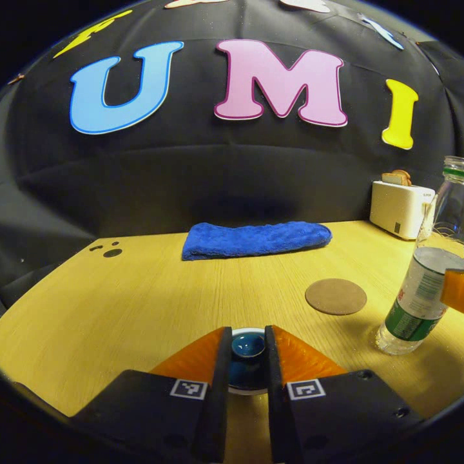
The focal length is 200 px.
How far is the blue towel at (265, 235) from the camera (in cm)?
47.6
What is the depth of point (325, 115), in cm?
42.7
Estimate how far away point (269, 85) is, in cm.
37.7
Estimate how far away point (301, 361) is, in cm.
8.6
